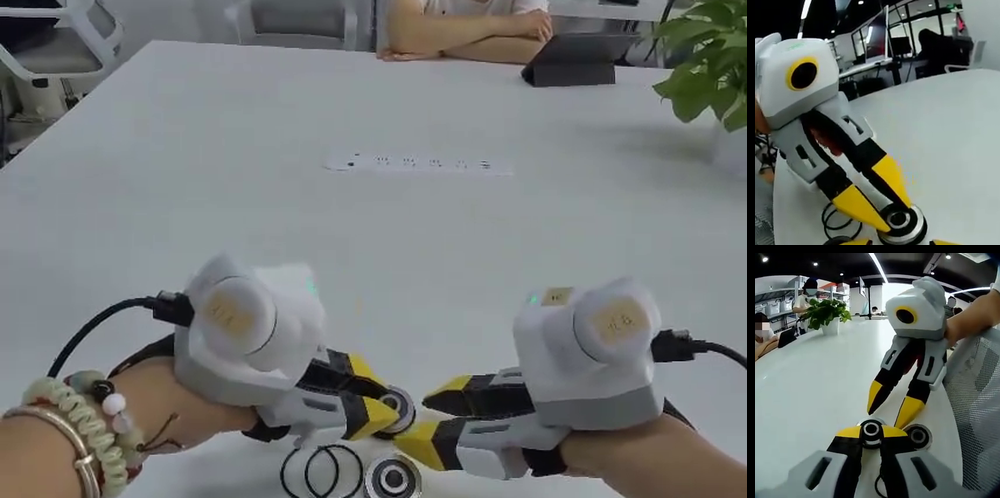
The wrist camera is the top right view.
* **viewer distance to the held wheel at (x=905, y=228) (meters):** 0.11
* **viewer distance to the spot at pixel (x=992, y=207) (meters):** 0.12
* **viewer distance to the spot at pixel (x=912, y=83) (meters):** 0.66
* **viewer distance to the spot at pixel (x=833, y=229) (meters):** 0.14
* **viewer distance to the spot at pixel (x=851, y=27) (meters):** 4.61
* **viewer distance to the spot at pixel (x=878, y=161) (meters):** 0.13
